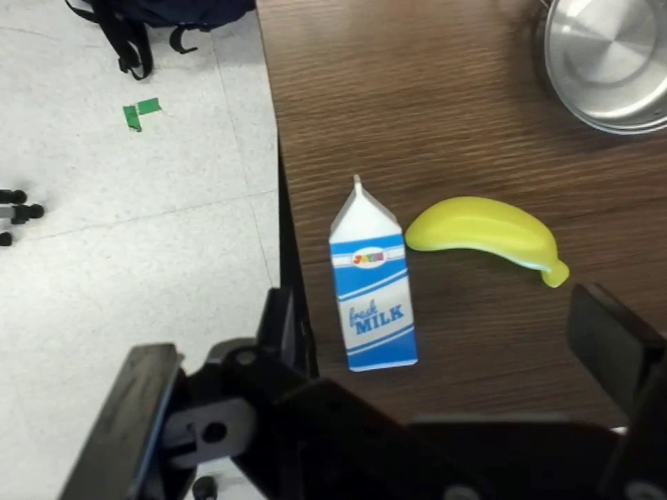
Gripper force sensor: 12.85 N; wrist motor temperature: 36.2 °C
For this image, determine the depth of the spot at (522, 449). about 3.5 in
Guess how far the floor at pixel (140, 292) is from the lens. about 42.8 in
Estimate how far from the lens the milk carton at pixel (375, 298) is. about 10.8 in
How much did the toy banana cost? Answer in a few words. Can't tell from the photo.
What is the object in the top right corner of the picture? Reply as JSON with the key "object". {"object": "metal pot"}
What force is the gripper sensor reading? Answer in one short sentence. The gripper force sensor reads 12.85 N.
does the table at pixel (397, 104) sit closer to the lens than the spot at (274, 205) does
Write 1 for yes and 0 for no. 1
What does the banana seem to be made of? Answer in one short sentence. It seems to be made of plastic.
